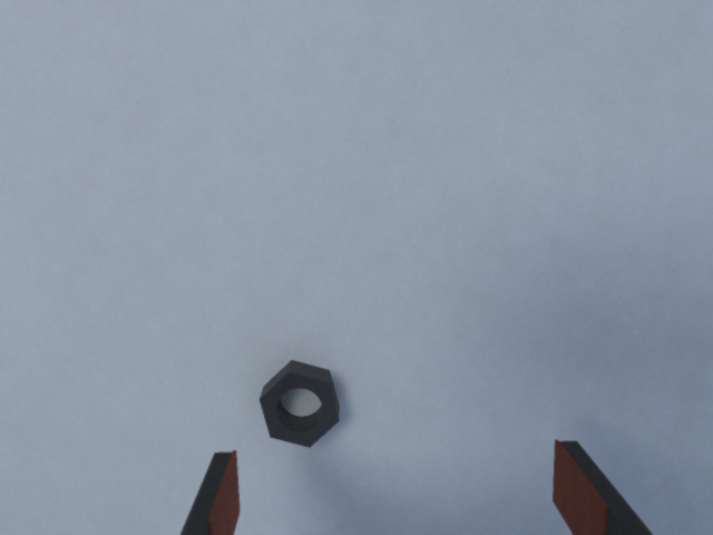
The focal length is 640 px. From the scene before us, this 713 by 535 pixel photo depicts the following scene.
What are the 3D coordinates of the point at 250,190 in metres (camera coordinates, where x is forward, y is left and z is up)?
(0.169, 0.028, 0.021)

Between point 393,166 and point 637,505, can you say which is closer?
point 393,166

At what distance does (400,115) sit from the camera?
16.7 cm

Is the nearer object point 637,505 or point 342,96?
point 342,96

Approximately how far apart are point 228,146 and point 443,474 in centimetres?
11.1

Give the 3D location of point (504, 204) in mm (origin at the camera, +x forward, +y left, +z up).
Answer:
(172, -40, 17)

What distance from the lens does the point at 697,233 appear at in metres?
0.17

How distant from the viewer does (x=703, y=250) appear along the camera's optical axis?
176mm

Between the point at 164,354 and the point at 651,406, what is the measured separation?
139 millimetres

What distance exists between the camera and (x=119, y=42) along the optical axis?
162 mm

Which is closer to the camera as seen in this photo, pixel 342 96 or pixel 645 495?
pixel 342 96

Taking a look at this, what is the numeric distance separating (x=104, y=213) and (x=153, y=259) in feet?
0.06

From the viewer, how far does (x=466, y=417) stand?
183 millimetres

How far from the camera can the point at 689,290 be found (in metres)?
0.18

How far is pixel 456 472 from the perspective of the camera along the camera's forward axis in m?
0.19

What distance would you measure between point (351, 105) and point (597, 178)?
0.226ft

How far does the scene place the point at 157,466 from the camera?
183mm
